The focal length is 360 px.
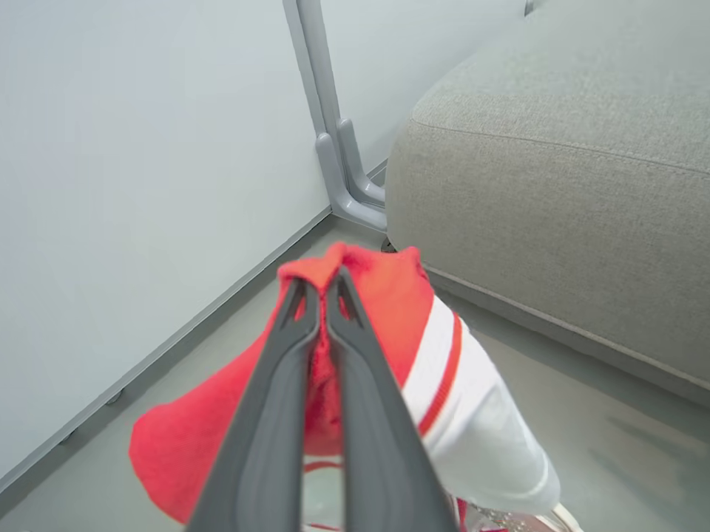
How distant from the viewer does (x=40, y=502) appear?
0.491 metres

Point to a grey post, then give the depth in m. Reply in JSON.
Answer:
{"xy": [333, 148], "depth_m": 0.724}

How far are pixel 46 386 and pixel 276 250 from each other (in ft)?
1.430

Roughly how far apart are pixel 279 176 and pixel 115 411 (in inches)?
20.26

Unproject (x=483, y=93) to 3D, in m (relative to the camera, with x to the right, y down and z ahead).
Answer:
(0.156, -0.212, 0.453)

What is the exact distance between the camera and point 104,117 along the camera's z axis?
0.404m

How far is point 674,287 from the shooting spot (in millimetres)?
365

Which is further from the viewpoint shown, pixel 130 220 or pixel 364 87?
pixel 364 87

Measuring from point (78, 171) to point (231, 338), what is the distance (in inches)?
15.25

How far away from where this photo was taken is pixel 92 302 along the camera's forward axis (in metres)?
0.470

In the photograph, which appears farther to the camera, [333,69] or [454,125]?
[333,69]

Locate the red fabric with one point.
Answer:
(385, 310)

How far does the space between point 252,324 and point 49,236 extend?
0.370m

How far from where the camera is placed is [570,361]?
564 mm

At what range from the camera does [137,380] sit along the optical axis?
62.7cm

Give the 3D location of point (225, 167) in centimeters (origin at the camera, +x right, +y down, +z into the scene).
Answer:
(-21.1, -16.2, 56.5)

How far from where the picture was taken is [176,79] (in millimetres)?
456

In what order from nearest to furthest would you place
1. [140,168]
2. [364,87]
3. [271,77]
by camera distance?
[140,168] → [271,77] → [364,87]

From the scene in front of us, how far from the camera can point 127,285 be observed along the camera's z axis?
1.653ft
